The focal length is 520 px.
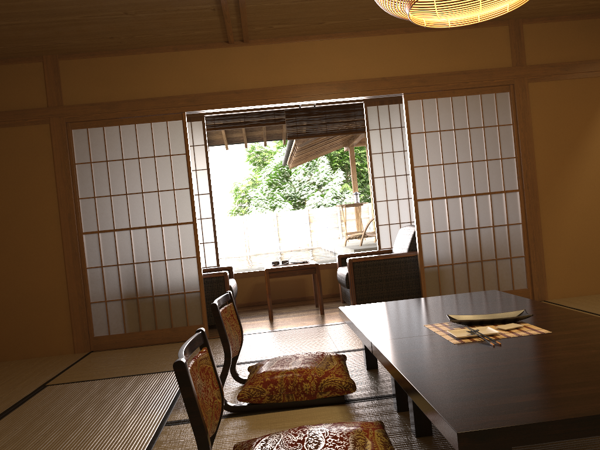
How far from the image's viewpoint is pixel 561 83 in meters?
4.62

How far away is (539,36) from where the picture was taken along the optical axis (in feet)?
15.1

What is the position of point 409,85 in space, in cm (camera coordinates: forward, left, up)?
(451, -95, 130)

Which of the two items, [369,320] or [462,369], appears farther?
[369,320]

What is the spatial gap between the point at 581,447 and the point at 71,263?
388cm

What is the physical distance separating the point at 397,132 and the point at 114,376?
8.85 metres

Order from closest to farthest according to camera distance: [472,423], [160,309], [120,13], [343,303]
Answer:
[472,423]
[120,13]
[343,303]
[160,309]

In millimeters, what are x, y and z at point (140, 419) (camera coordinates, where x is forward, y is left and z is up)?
(2587, 795, -915)

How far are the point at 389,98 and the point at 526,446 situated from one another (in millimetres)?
4952

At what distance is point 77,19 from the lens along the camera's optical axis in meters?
3.69

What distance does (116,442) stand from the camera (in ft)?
7.60

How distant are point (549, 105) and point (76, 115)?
4095 mm

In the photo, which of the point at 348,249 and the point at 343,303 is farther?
the point at 348,249

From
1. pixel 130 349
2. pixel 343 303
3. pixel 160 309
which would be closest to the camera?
pixel 130 349

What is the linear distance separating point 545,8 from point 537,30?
0.77 feet

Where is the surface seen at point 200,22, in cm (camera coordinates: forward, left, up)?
(397, 76, 163)

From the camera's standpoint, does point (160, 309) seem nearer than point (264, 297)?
No

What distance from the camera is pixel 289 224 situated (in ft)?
40.2

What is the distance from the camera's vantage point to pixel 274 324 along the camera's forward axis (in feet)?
15.7

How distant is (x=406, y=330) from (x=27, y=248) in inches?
134

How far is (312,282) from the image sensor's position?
618cm

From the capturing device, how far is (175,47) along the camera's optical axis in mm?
4389

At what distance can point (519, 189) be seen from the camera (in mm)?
4627
